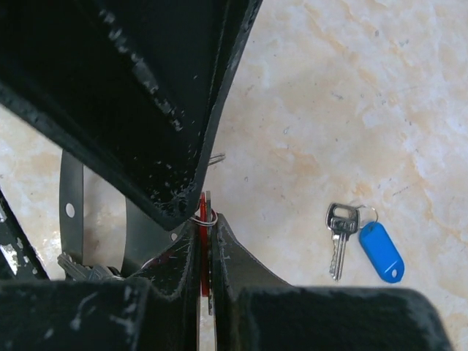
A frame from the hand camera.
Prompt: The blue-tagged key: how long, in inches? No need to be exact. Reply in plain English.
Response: 2 inches.

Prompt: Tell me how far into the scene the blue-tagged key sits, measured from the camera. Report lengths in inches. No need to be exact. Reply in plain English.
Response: The depth is 9 inches.

